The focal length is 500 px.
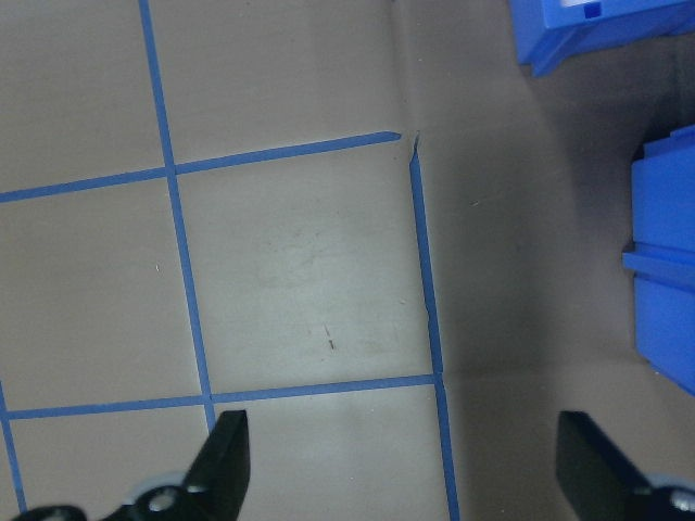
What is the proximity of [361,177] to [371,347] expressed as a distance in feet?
0.544

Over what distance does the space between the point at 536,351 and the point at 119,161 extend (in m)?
0.449

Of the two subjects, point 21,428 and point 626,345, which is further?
point 21,428

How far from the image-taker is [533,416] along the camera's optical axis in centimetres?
48.0

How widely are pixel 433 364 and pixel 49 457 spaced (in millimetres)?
435

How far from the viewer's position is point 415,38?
456 mm

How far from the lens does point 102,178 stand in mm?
509

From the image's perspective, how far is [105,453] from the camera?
1.783ft

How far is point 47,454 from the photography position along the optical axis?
21.78 inches

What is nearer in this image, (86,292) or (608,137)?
(608,137)

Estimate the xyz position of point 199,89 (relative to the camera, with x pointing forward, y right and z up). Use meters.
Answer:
(0.486, -0.148, 0.166)

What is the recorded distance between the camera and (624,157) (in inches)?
17.53

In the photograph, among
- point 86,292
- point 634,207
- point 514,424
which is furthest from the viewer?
point 86,292

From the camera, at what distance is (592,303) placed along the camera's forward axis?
0.462 metres

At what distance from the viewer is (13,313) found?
53.8 centimetres

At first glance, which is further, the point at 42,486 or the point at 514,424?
the point at 42,486

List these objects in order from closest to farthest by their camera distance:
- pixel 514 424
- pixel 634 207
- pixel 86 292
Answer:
pixel 634 207
pixel 514 424
pixel 86 292

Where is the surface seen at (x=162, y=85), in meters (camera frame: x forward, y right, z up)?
(0.491, -0.185, 0.172)

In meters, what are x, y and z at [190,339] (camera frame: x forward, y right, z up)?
(0.516, -0.166, -0.080)

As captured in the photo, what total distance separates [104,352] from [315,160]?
0.989 ft

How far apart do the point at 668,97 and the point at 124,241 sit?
0.528 m

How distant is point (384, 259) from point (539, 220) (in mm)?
146

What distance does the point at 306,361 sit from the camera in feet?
1.652
